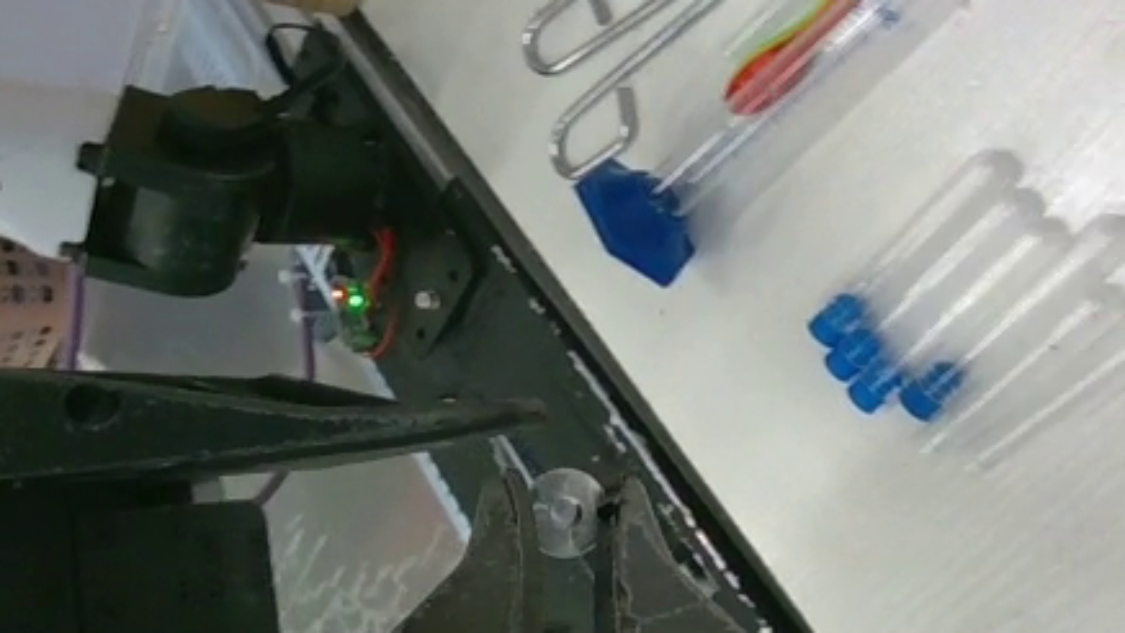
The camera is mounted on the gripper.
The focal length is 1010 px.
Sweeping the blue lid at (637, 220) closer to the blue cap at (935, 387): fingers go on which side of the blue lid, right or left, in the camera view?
Left.
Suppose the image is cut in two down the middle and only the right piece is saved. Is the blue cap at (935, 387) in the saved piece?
Yes.
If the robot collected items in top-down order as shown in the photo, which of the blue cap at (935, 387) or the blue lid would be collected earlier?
The blue lid.
